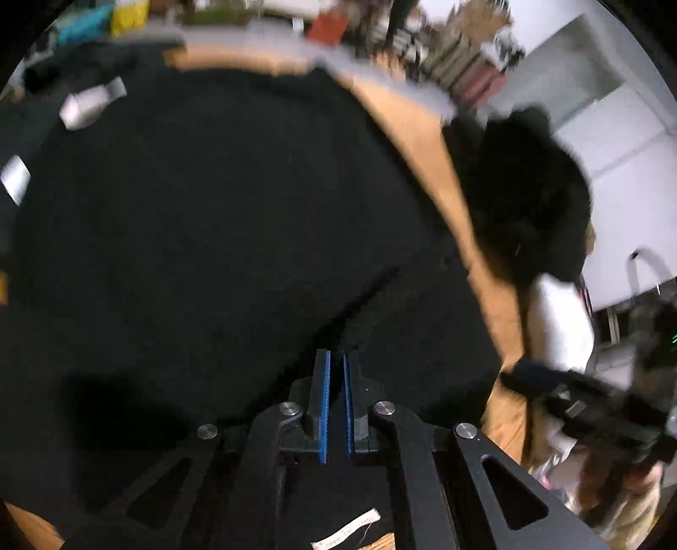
**Question:** How much distance separates the camera from the black garment at pixel x=211, y=220?
A: 12.8 inches B: 6.1 inches C: 26.7 inches
**Answer:** B

**Question:** I need to know which is nearer the camera, the spot at pixel x=300, y=275 or the spot at pixel x=384, y=433.
A: the spot at pixel x=300, y=275 B: the spot at pixel x=384, y=433
**Answer:** B

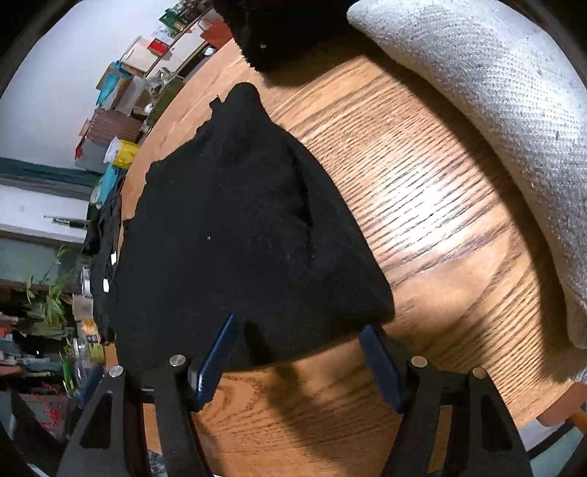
**Question:** How much distance separates the camera from the spot at pixel x=409, y=271?
A: 15.7 inches B: 7.2 inches C: 4.9 inches D: 10.6 inches
**Answer:** C

**Question:** I need to know which is nearer the camera, the spot at pixel x=438, y=285 or the spot at pixel x=175, y=106.
A: the spot at pixel x=175, y=106 B: the spot at pixel x=438, y=285
**Answer:** B

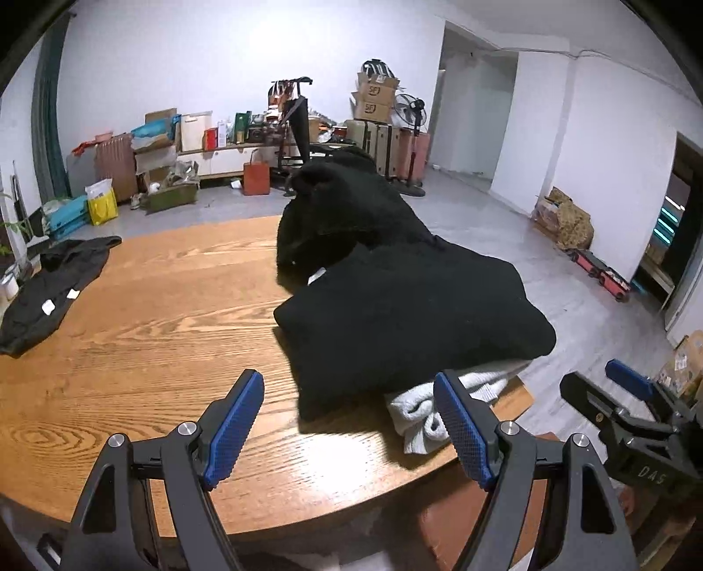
**Question:** How much distance separates the camera from the spot at pixel x=257, y=81?
A: 159.1 inches B: 34.8 inches C: 16.3 inches D: 74.4 inches
**Answer:** D

**Question:** I need to know which is nearer the camera, the folded black garment at pixel x=409, y=312 or the spot at pixel x=164, y=215.
A: the spot at pixel x=164, y=215 B: the folded black garment at pixel x=409, y=312
**Answer:** B

